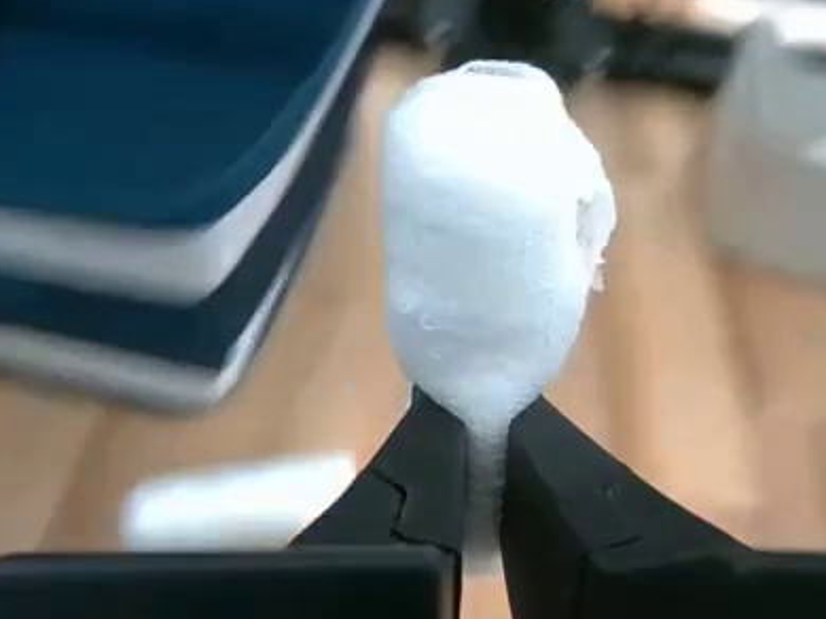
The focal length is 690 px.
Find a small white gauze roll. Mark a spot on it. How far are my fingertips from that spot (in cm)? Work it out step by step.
Where the fingertips would meet: at (484, 410), depth: about 10.9 cm
Small white gauze roll: at (496, 189), depth: about 8.3 cm
Ahead = object depth - fingertip depth = 8.3 - 10.9 = -2.6 cm
Right of the fingertips: about -0.1 cm
Down from the fingertips: about -3.1 cm
Total distance = sqrt(ahead^2 + right^2 + down^2) = sqrt((-2.6)^2 + (-0.1)^2 + (-3.1)^2) = 4.0 cm
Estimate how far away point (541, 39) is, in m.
0.46
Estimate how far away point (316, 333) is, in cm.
30.9
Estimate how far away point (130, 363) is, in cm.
25.3
